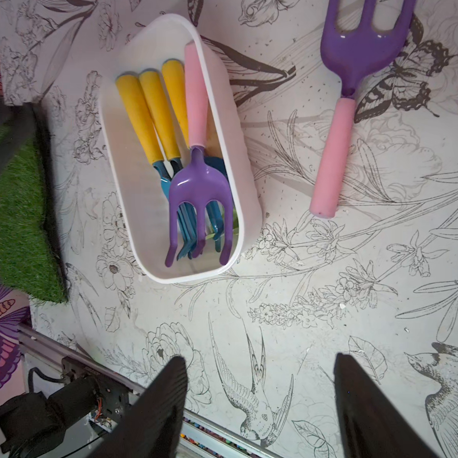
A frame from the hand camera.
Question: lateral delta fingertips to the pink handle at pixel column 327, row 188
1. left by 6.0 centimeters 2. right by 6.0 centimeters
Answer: 2

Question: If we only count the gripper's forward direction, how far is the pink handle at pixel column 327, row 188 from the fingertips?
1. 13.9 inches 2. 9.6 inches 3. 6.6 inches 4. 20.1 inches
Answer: 3

